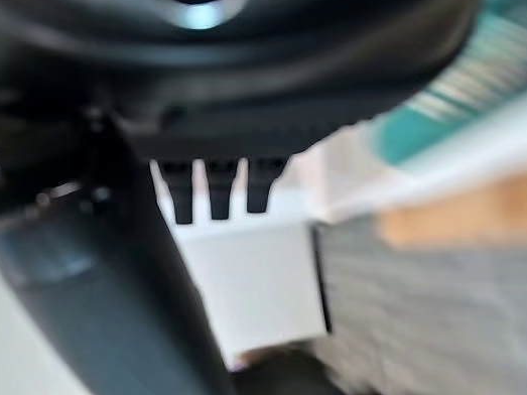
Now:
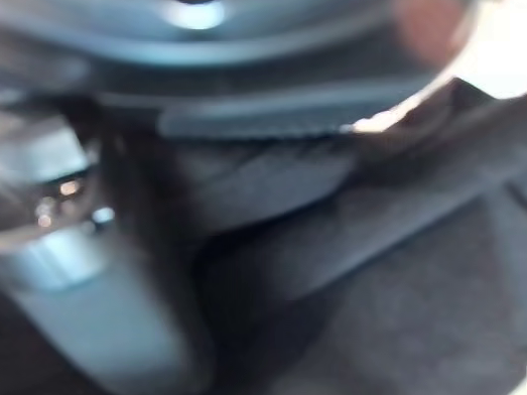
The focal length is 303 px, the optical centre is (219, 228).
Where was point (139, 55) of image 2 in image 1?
moved
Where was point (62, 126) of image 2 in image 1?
moved
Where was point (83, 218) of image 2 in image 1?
moved
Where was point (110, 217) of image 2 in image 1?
moved
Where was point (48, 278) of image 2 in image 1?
moved
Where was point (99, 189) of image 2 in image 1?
moved
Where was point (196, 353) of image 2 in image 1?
on the gripper
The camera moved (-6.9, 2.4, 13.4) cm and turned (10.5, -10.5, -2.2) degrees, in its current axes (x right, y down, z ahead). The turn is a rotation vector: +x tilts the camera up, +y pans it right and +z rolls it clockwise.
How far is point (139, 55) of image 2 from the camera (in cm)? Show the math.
Match in image 1: it moved, so can't triangulate
Estimated depth ≈ 4.9 cm
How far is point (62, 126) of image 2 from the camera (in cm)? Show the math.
Match in image 1: it moved, so can't triangulate
Estimated depth ≈ 4.5 cm
